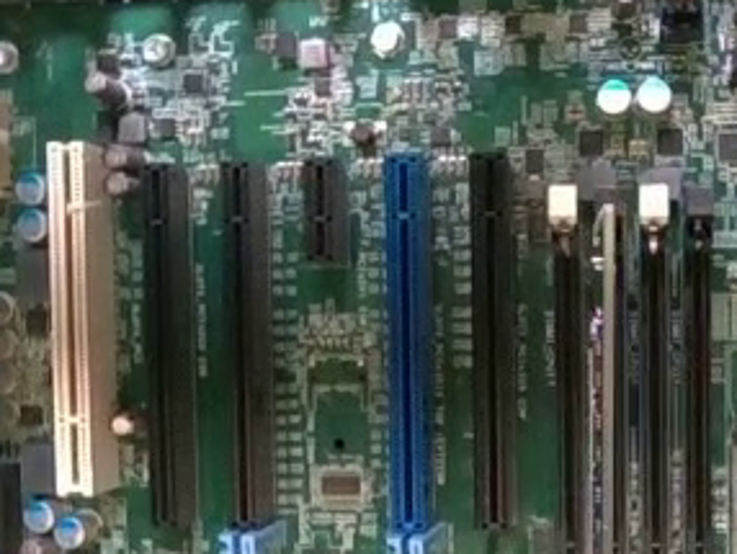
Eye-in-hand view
**What depth would a depth sensor at the camera report for the ram at (612, 452)? Use mm. Digits only.**
235

**Give me the range from the camera to the spot at pixel (429, 186). Use mm. Digits only.**
253

**Camera-to-spot at pixel (207, 493) range? Use mm. Digits only.**
263

